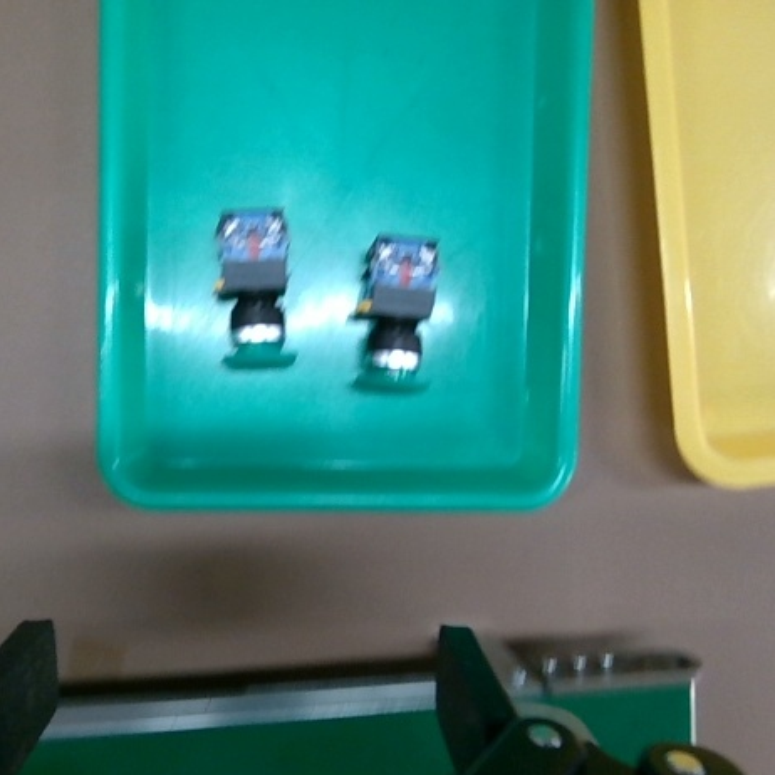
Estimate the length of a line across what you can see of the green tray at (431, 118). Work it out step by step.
Actual span ≈ 25.0 cm
Edges: (99, 252), (580, 255)
Span in the image = √((580 − 99)² + (255 − 252)²) = 481 px
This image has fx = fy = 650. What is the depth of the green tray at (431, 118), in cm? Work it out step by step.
Distance = focal length × actual span ÷ span in the image = 650 × 25.0 ÷ 481 = 33.8 cm
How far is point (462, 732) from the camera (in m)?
0.125
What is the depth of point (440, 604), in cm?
37.0
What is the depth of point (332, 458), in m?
0.362
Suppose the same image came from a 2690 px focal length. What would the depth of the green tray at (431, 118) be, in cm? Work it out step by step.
Distance = focal length × actual span ÷ span in the image = 2690 × 25.0 ÷ 481 = 139.8 cm
